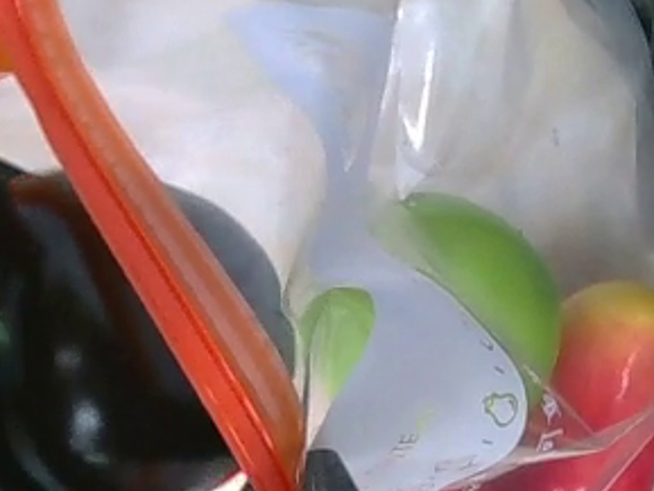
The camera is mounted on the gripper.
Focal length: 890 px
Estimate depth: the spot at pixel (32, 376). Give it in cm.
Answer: 13.7
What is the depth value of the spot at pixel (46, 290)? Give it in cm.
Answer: 13.9
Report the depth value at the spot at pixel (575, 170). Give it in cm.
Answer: 33.9
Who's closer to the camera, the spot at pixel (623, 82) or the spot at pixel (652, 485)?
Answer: spot at pixel (652, 485)
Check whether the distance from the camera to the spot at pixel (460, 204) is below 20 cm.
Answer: no
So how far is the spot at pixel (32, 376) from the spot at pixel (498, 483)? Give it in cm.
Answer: 17.1
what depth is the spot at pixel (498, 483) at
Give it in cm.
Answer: 26.6
